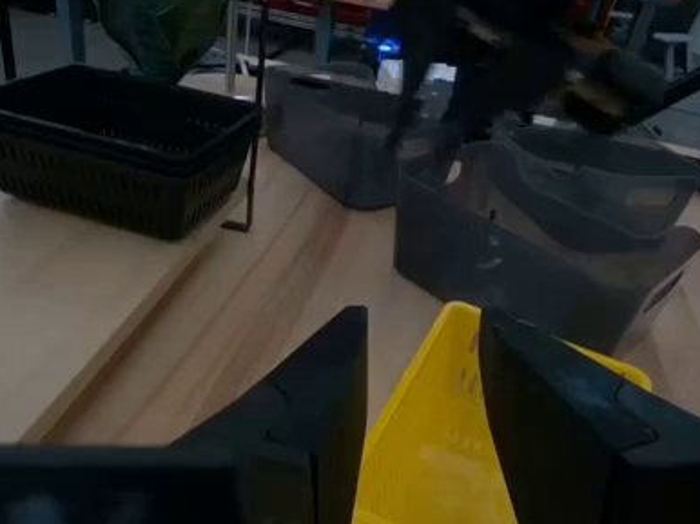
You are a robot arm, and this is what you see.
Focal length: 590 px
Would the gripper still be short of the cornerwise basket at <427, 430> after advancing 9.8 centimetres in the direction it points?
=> Yes.
